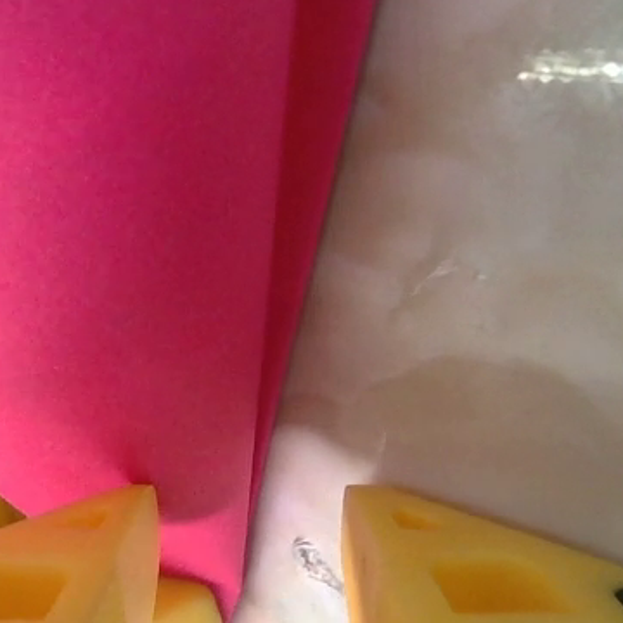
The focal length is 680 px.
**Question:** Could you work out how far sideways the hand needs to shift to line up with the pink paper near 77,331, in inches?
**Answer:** left 0.9 inches

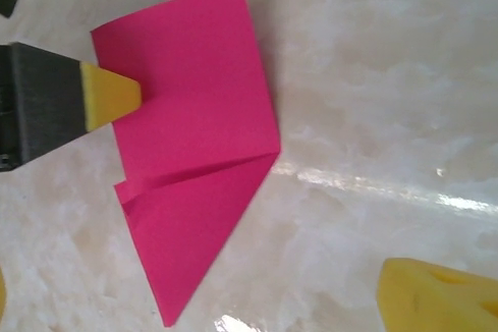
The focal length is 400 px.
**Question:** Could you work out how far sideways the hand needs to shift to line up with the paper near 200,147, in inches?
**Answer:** right 0.2 inches

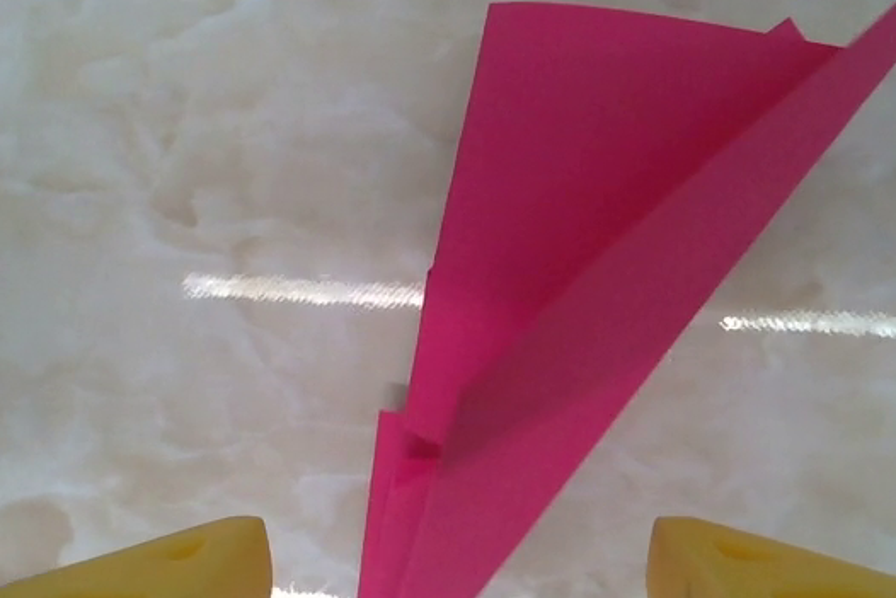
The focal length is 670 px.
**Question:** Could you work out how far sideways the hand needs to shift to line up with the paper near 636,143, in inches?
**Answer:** right 1.6 inches

